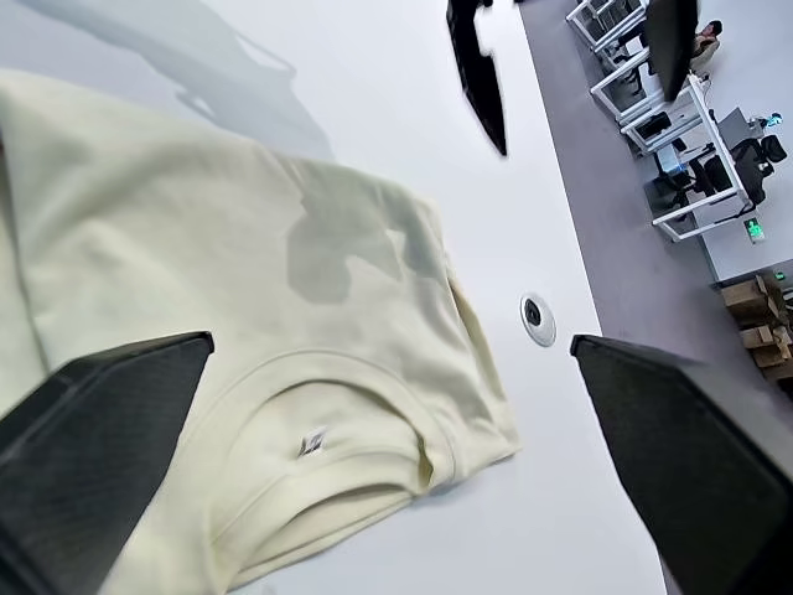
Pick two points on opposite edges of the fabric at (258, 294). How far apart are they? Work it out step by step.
Actual span: about 25.6 cm
Endpoints: (45, 350), (442, 246)
Span in pixels = sqrt((442 - 45)^2 + (350 - 246)^2) = 410 px
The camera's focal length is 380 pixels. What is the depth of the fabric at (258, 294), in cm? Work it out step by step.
Depth = focal length * actual span / span in pixels = 380 * 25.6 / 410 = 23.7 cm
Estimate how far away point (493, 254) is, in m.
0.375
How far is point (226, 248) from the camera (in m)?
0.203
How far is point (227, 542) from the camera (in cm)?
16.1
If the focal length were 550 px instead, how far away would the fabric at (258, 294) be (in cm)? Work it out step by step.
Depth = focal length * actual span / span in pixels = 550 * 25.6 / 410 = 34.3 cm
